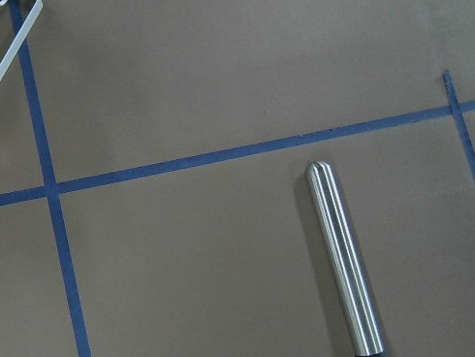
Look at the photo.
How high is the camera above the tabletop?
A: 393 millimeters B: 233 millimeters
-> A
